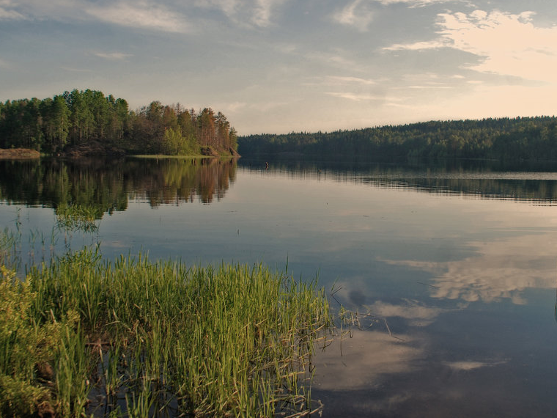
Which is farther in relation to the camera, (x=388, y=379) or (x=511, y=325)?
(x=511, y=325)

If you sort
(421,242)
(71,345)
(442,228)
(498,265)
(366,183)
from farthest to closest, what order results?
(366,183) > (442,228) > (421,242) > (498,265) > (71,345)

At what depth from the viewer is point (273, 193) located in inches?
1931

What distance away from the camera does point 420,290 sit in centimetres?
1499

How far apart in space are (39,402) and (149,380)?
159cm

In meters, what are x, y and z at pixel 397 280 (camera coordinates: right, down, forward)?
(4.17, 2.49, 16.13)

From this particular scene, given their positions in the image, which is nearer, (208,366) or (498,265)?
(208,366)

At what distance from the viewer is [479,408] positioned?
26.6ft

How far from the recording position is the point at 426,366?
979cm

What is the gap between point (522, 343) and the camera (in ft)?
35.8

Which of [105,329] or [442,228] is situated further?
[442,228]

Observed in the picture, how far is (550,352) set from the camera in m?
10.4

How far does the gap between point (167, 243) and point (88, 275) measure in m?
11.2

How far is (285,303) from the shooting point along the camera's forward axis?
11682mm

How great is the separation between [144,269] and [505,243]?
17852mm

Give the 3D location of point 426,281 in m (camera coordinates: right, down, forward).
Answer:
(5.16, 2.53, 15.95)

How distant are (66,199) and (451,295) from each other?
31.8 meters

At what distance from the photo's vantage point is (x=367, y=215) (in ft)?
106

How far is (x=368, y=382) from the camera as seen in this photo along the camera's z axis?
9064mm

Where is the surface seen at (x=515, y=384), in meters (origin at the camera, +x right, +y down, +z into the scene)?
(4.68, 3.47, 8.94)

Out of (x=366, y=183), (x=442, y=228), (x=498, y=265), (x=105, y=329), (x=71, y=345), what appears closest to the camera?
(x=71, y=345)

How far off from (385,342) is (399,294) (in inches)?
154

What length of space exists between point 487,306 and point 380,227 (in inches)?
539
